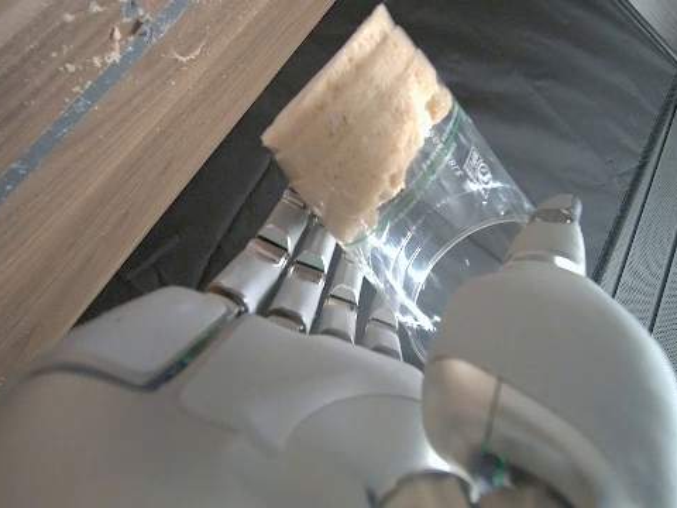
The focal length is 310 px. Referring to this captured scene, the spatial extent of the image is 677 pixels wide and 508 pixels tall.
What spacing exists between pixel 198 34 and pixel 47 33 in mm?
159

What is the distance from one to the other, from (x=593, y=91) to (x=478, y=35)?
0.345 meters

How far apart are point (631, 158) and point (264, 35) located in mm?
928

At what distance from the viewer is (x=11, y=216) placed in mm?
302

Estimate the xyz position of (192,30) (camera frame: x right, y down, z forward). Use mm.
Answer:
(-150, -216, 357)

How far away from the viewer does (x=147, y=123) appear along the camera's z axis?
381 millimetres

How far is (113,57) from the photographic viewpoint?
11.57 inches

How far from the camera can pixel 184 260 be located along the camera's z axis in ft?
1.839

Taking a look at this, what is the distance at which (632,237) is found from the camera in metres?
1.402

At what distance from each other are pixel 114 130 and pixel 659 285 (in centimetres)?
181.8

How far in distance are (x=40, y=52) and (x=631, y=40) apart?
1.243 meters

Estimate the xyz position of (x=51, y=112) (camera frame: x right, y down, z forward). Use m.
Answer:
(-0.221, -0.101, 0.276)

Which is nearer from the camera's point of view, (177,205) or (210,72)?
(210,72)

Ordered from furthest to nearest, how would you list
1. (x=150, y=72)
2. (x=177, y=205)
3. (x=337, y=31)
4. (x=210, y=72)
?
(x=337, y=31) > (x=177, y=205) > (x=210, y=72) > (x=150, y=72)

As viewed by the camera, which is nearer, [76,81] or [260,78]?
[76,81]

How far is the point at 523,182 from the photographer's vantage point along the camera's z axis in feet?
2.289

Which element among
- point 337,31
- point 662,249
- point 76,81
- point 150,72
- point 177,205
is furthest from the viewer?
point 662,249

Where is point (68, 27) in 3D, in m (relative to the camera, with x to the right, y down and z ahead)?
(-0.187, -0.146, 0.249)

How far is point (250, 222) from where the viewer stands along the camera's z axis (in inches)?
22.97

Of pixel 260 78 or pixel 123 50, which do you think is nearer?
pixel 123 50

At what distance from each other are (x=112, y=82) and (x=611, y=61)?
1.107m

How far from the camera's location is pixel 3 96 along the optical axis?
0.240 m

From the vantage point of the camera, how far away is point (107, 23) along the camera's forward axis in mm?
272
